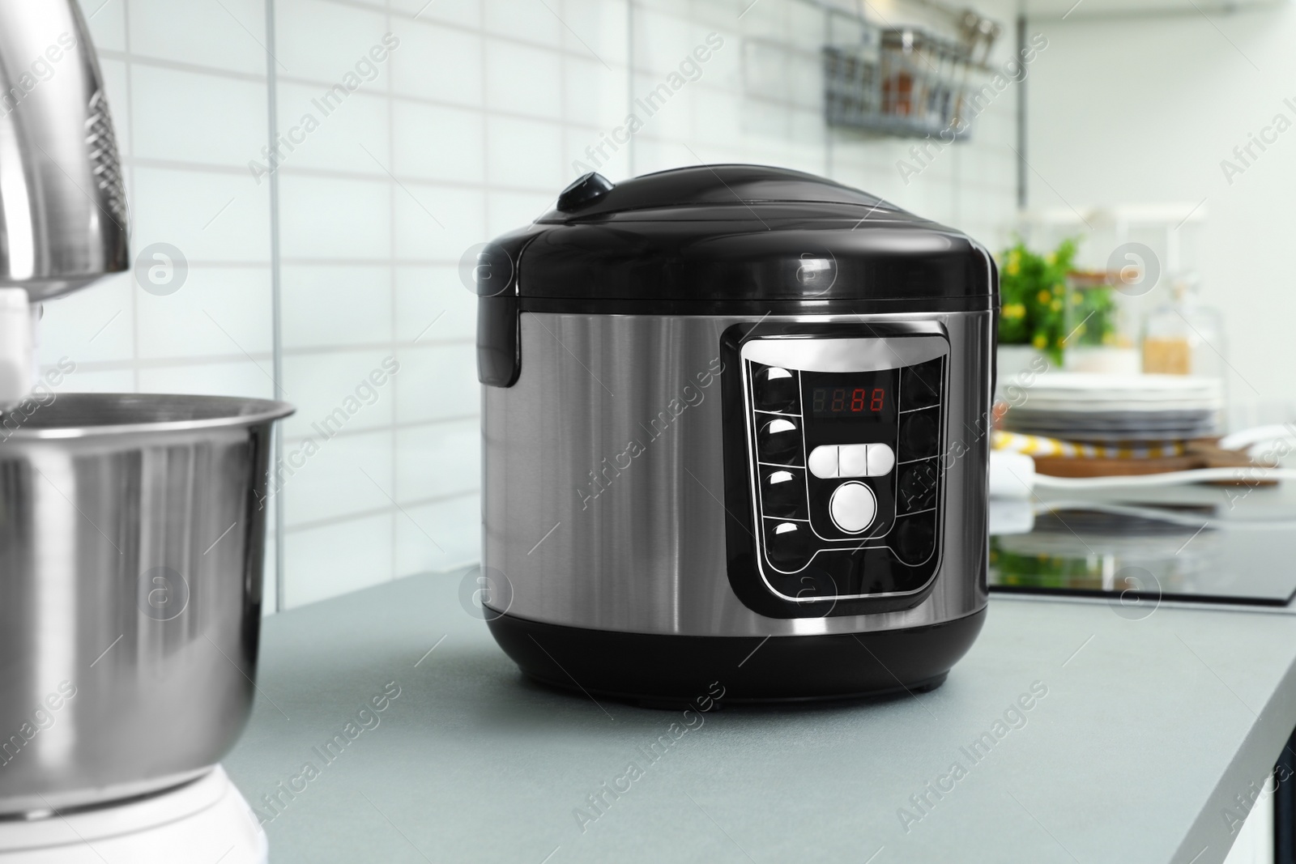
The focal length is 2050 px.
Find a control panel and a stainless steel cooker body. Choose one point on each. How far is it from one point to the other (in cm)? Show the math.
Control panel: at (846, 462), depth ≈ 111.0 cm
Stainless steel cooker body: at (665, 478), depth ≈ 110.3 cm
Difference in the image plane ≈ 9.8 cm
Depth difference = 111.0 - 110.3 = 0.7 cm
Total distance = √(difference in the image plane² + depth difference²) = √(9.8² + 0.7²) = 9.8 cm
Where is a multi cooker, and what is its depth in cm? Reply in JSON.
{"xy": [736, 436], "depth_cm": 109.7}
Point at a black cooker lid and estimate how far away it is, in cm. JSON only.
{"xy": [736, 246], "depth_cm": 109.2}
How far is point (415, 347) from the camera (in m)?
1.591
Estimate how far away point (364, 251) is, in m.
1.514
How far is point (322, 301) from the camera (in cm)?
146.9
